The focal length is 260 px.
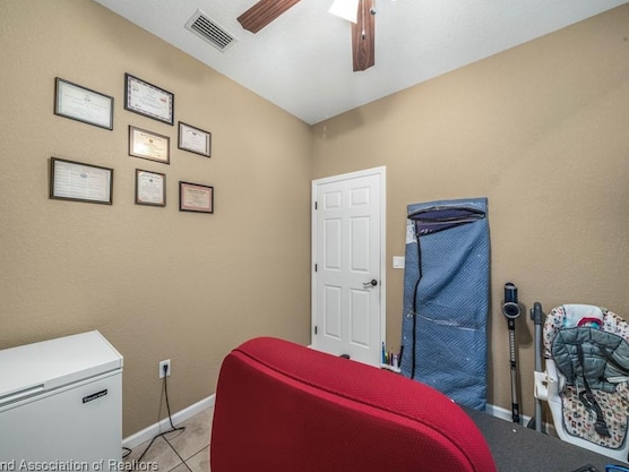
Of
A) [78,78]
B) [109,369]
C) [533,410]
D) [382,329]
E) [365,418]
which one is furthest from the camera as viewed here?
[382,329]

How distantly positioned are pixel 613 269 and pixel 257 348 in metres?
2.31

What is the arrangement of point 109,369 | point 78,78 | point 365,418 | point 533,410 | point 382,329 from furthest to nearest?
point 382,329, point 533,410, point 78,78, point 109,369, point 365,418

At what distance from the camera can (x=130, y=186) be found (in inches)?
68.6

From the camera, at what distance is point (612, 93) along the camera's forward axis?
66.2 inches

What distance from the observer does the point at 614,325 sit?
1509 millimetres

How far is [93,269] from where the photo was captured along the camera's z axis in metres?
1.59

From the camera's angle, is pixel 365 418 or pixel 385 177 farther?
pixel 385 177

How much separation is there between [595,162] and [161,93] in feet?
9.92

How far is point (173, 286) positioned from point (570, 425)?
267 cm

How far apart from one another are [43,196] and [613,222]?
3408 millimetres

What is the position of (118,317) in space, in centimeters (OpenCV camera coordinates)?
(-127, 53, 169)

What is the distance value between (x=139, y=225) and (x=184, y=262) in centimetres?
41

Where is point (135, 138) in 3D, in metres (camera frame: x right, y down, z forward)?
(-1.20, -0.65, 1.76)

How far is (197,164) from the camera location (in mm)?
2100

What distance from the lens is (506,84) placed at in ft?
6.67

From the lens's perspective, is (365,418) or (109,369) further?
(109,369)

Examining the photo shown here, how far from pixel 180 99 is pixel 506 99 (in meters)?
2.52

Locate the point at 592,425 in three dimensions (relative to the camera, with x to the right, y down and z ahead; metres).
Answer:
(1.54, 1.05, 1.44)

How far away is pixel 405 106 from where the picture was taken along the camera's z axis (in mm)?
2512

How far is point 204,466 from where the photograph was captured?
1554mm

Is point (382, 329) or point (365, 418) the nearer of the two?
point (365, 418)

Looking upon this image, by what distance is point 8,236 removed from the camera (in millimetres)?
1346
